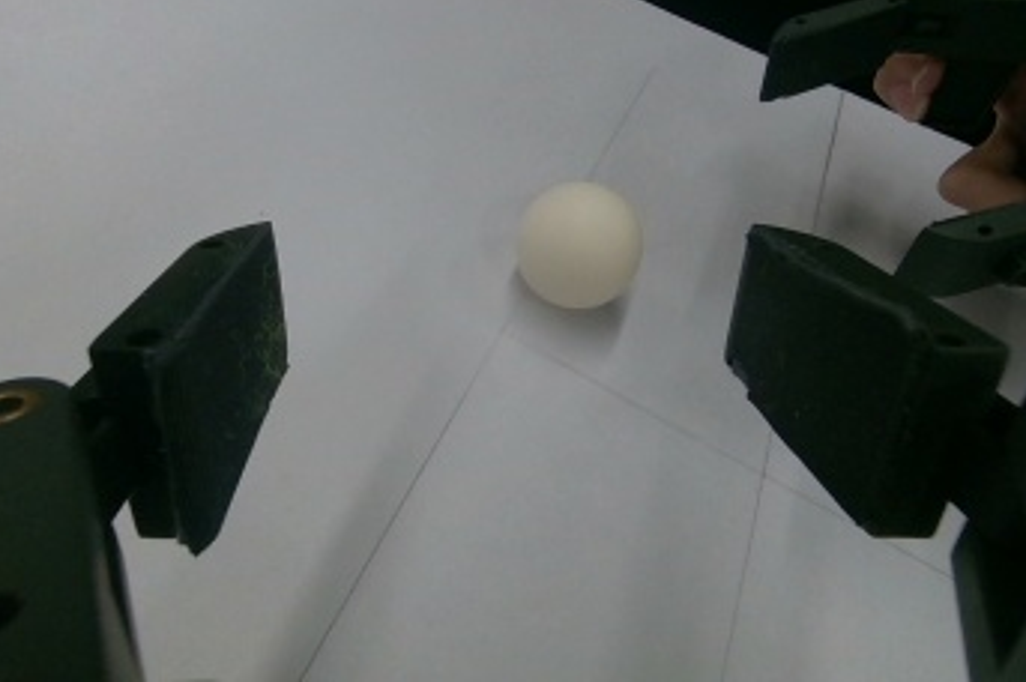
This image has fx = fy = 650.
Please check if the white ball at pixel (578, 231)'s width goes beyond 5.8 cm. no
